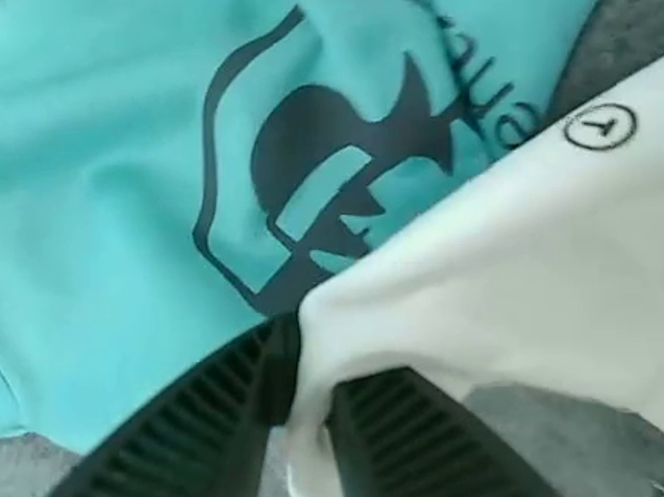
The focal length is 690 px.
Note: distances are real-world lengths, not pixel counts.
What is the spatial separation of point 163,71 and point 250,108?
2.4 centimetres

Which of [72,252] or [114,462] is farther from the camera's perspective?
[72,252]

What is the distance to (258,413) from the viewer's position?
0.110 meters

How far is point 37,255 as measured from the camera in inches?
7.12

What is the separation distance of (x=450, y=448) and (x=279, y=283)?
0.081 metres

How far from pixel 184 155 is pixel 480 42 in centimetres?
8.1

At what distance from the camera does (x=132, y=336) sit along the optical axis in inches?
6.89

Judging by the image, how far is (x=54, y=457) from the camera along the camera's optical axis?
21.6 centimetres

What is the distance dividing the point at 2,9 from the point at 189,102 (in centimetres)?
6.8

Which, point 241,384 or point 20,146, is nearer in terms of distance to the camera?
point 241,384

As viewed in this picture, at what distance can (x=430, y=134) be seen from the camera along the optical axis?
17.5cm

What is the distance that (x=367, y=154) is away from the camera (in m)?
0.172

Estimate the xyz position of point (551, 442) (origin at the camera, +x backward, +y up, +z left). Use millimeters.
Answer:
(-189, -52, -59)

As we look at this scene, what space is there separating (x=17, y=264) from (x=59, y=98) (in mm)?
44

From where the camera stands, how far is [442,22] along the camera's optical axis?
177 mm

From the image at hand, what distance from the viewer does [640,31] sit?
0.187m

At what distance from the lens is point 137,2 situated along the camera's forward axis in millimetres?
177

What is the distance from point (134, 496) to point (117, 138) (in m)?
0.108

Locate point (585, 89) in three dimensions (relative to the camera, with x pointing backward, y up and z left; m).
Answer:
(-0.189, 0.044, -0.070)

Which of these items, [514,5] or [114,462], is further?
[514,5]

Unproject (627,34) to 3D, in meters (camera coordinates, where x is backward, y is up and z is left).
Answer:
(-0.187, 0.059, -0.081)
